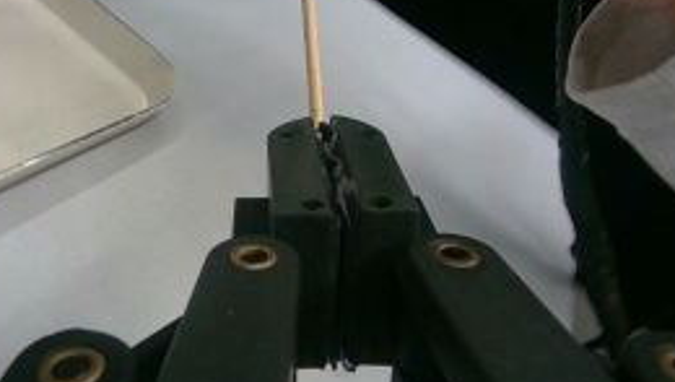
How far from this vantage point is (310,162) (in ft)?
0.32

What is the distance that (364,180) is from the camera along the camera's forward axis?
9.0cm

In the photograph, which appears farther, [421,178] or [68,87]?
[421,178]

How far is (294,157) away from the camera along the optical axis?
0.10 m

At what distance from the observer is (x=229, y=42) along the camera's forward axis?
34.5 centimetres

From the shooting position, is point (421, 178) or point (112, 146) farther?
point (421, 178)

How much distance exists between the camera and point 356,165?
0.312 ft

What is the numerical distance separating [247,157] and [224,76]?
0.216 ft

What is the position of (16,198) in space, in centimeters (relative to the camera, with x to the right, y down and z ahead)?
(-11.4, 0.3, 18.8)

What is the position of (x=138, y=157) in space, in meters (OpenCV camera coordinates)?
(-0.086, -0.015, 0.235)

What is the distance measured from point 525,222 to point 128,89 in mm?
268

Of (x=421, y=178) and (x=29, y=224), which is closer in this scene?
(x=29, y=224)

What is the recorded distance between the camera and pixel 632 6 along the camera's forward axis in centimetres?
23.6

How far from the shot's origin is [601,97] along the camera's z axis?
0.24m

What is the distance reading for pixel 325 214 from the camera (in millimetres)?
82

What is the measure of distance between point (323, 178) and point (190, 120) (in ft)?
0.64

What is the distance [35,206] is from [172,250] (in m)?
0.05

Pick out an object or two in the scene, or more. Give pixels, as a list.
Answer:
- thin wooden skewer (312, 19)
